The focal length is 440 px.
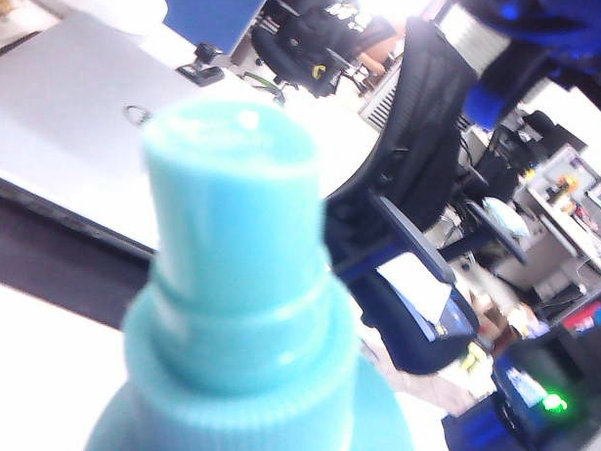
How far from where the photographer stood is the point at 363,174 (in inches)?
43.39

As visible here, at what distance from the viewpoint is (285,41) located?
2600 mm

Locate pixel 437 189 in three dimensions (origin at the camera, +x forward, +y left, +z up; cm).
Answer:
(109.1, -33.9, 9.0)

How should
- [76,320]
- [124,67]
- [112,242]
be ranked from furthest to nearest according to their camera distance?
[124,67] > [112,242] > [76,320]

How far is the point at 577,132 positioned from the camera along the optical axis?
3.193 metres

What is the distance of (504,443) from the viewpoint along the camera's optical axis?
353 millimetres

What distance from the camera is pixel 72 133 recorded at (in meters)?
0.334

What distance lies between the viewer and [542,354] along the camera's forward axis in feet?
1.123

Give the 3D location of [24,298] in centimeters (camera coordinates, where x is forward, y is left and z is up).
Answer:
(24.9, 15.1, -4.0)

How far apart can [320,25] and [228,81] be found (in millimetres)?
2081

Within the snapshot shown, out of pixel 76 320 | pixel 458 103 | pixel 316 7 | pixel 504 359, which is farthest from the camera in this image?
pixel 316 7

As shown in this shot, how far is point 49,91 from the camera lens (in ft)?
1.150

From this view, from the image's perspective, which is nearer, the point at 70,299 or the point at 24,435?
the point at 24,435

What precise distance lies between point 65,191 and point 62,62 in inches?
6.46

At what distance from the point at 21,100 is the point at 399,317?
3.006 feet

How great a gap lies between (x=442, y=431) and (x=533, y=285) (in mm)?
3525

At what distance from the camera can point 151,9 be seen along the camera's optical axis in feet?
1.827

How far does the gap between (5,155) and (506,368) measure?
38.9 cm

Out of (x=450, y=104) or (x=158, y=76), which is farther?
(x=450, y=104)

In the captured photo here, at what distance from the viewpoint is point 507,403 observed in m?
0.357

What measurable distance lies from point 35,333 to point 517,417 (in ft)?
1.102

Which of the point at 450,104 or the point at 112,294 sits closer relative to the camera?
the point at 112,294

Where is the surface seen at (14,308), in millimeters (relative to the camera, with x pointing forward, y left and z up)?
(241, 153, -44)
